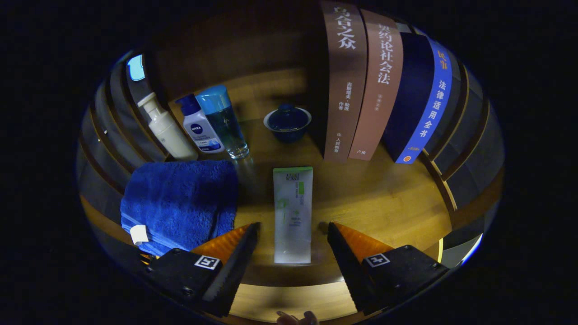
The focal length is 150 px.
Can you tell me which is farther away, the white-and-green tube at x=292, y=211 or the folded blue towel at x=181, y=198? the white-and-green tube
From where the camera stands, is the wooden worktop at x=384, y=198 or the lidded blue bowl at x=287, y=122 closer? the wooden worktop
